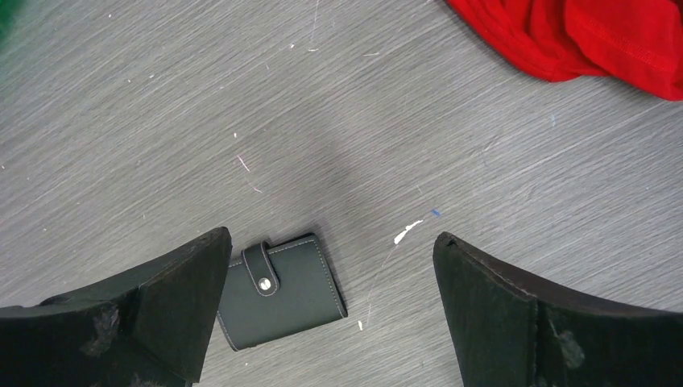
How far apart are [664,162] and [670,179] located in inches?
0.54

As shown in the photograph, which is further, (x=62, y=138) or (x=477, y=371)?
(x=62, y=138)

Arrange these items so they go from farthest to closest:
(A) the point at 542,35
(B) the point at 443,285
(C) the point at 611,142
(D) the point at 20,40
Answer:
(D) the point at 20,40, (C) the point at 611,142, (A) the point at 542,35, (B) the point at 443,285

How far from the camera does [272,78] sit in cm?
28.8

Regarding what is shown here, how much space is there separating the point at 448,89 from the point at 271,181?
6.35 inches

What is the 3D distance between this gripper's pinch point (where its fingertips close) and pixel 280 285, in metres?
0.15

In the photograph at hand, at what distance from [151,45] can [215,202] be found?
0.15 m

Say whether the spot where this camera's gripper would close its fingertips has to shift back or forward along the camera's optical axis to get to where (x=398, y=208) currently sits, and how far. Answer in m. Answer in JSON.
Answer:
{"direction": "forward", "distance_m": 0.136}

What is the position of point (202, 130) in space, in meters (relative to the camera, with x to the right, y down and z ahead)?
(-0.116, -0.058, 0.299)

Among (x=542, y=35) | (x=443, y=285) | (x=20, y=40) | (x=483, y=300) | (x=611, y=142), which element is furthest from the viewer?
(x=20, y=40)

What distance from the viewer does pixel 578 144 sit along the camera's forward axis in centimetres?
26.6

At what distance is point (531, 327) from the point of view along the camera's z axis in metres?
0.08

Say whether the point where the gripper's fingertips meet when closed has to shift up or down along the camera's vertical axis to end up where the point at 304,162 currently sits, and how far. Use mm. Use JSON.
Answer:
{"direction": "up", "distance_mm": 48}

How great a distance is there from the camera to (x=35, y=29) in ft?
1.01

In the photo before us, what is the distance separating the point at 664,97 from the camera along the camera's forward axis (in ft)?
0.79

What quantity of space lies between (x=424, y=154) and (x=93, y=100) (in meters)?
0.29

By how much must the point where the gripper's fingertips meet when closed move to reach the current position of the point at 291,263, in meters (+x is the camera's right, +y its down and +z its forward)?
(-0.034, 0.035, 0.132)

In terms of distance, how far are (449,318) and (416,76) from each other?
0.666 feet

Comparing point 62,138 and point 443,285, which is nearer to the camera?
point 443,285

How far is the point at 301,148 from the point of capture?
0.29 metres

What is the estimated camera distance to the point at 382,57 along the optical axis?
27.7 centimetres

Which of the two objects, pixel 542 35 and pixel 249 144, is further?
pixel 249 144

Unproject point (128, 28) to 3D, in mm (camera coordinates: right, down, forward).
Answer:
(-181, -147, 299)

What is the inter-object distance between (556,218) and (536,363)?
0.779 ft

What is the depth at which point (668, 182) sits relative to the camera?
10.27 inches

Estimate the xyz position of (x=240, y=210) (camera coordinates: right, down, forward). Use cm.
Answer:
(-8.4, 1.1, 30.1)

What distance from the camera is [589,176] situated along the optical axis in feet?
0.88
